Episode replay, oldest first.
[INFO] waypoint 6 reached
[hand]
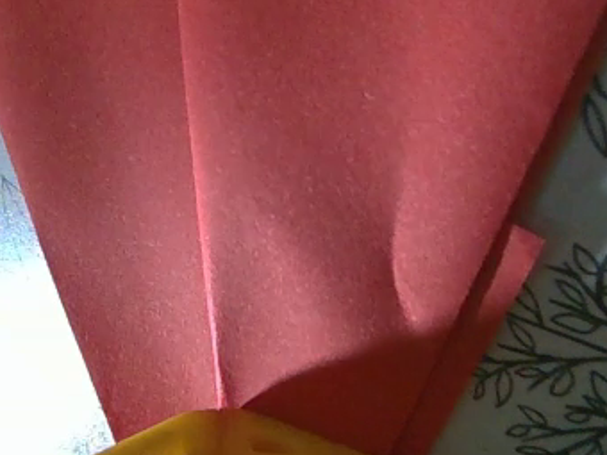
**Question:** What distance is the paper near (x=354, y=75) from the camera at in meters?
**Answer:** 0.067 m

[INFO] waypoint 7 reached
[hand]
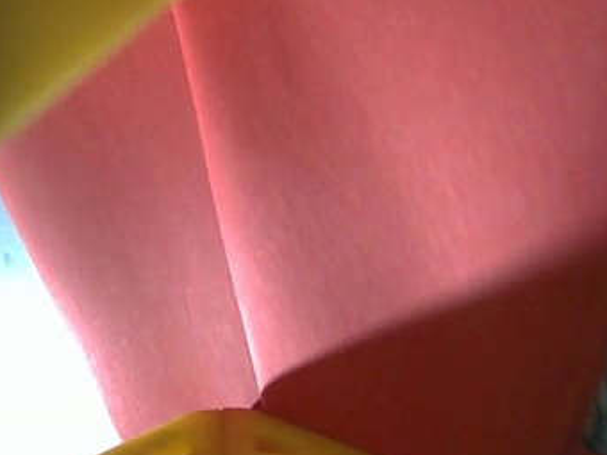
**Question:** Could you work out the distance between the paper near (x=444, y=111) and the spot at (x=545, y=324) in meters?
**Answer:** 0.021 m

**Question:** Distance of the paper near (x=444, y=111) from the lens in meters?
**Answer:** 0.063 m

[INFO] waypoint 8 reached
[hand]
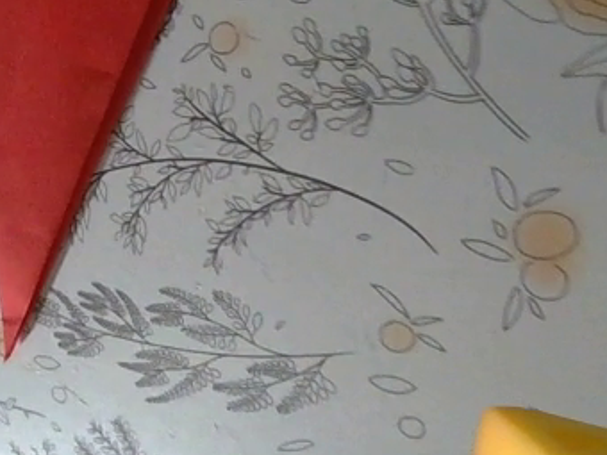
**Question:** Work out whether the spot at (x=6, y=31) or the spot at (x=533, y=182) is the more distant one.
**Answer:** the spot at (x=6, y=31)

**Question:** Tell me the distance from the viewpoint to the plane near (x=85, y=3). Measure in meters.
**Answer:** 0.196 m

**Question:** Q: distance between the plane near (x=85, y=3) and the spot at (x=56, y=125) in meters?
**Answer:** 0.038 m

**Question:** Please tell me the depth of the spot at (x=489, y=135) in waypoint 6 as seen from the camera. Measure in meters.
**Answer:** 0.062 m

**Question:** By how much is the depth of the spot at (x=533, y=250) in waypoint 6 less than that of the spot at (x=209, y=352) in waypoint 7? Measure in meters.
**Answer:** 0.028 m

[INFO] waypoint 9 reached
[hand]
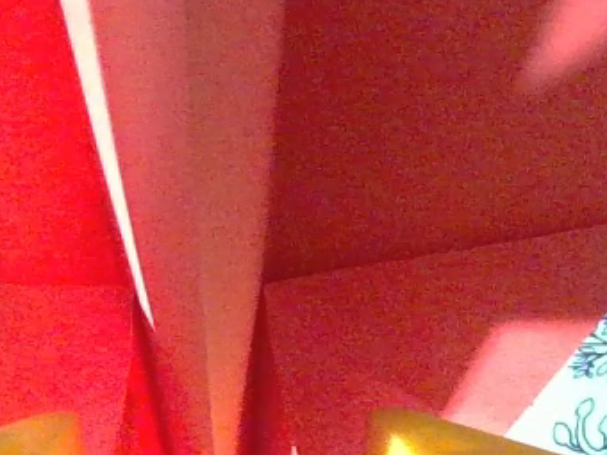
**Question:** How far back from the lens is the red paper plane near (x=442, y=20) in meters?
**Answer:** 0.090 m

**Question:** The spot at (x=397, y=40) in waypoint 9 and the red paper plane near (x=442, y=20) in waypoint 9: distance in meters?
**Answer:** 0.006 m

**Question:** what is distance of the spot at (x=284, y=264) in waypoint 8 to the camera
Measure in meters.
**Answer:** 0.188 m

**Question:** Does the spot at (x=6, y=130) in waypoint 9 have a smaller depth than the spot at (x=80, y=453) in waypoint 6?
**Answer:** yes

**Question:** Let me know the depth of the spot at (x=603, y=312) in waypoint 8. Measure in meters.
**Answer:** 0.159 m

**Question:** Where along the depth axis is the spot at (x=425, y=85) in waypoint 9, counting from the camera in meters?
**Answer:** 0.091 m

